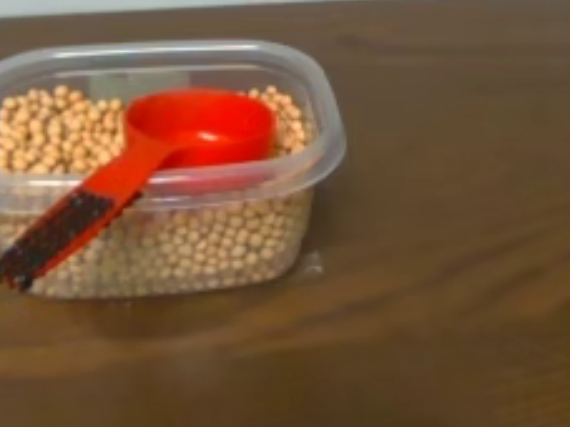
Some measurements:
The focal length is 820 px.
The spot at pixel (x=149, y=154) is how far from the camera? Round it. Answer: approximately 0.30 metres
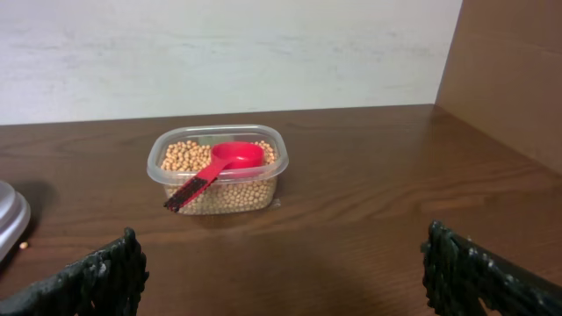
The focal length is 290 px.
The spot at pixel (x=299, y=23) is how far from the camera? Round it. Answer: approximately 0.55 metres
